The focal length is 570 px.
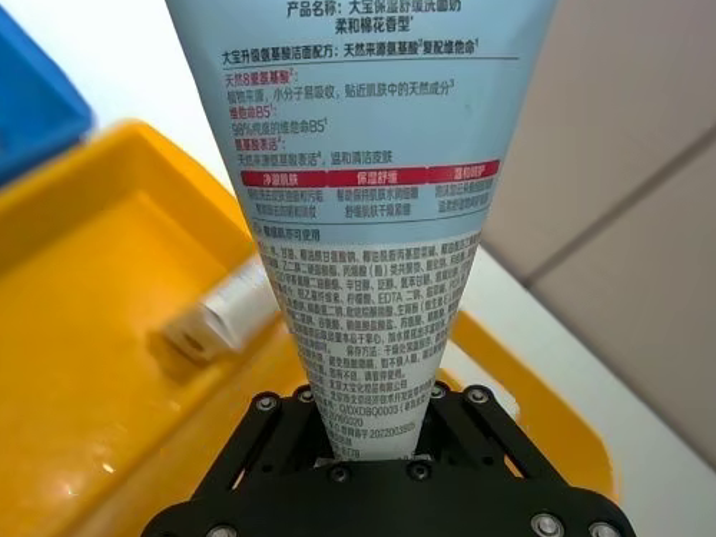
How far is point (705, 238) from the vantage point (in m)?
0.34

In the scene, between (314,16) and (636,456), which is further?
(636,456)

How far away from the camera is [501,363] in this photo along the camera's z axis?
0.35 meters

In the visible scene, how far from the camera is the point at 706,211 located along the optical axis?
0.33m

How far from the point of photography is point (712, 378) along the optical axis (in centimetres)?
39.9

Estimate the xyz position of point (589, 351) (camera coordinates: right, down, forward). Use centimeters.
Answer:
(18.9, 6.8, 46.4)

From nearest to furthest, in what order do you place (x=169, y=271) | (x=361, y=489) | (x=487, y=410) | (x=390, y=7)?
(x=390, y=7) → (x=361, y=489) → (x=487, y=410) → (x=169, y=271)

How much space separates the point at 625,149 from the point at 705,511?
11.79 inches

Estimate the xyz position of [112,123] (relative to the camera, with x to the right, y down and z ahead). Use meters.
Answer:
(-0.204, -0.120, 0.465)

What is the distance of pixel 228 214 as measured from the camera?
380mm

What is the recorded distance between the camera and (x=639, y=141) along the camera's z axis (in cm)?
33.3

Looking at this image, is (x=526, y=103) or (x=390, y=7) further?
(x=526, y=103)

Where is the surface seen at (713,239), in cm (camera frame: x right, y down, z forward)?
(20.8, -1.7, 33.5)

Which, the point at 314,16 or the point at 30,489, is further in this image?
the point at 30,489

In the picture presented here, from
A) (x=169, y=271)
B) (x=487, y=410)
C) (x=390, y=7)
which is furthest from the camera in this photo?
(x=169, y=271)

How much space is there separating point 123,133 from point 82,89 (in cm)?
12.7

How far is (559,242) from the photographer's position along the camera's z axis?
1.390 feet

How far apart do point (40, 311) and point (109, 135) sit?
13.0cm

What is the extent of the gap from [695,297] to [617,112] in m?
0.13

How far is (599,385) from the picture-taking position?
0.45 meters

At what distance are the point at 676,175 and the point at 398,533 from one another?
29.8 centimetres

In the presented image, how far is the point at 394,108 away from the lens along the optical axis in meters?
0.09

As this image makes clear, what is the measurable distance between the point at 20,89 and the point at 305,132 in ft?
1.36
